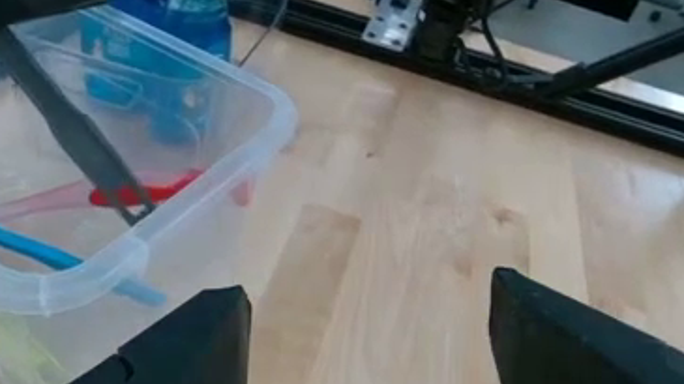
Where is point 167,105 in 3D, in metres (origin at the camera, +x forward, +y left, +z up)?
(0.380, 0.111, 0.055)

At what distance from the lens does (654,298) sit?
502 mm

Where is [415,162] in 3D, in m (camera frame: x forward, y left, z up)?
(0.575, -0.067, 0.028)

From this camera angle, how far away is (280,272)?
1.410ft

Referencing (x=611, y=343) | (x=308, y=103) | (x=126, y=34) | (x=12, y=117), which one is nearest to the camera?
(x=611, y=343)

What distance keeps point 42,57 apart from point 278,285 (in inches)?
8.84

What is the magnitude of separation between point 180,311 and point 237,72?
0.276m

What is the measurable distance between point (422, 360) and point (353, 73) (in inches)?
14.63

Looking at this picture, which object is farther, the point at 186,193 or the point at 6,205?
the point at 6,205

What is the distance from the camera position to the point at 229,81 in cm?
34.6

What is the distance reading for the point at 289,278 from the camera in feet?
1.402

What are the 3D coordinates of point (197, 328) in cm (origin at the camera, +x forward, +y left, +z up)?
(8.2, 2.0, -1.9)

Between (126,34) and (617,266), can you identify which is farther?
(617,266)

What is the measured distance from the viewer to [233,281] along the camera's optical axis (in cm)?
41.4

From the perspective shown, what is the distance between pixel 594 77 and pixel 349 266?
15.52 inches

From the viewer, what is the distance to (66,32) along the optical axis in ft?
1.243

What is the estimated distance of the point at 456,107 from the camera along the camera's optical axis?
674 millimetres

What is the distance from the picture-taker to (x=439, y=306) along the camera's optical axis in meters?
0.441

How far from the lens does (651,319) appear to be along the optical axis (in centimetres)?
48.3

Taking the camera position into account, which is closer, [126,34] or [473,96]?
[126,34]

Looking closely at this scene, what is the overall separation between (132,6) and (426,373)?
356mm

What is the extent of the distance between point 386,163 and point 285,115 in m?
0.253

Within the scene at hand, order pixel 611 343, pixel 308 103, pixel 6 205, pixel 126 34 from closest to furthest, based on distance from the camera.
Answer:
pixel 611 343, pixel 126 34, pixel 6 205, pixel 308 103
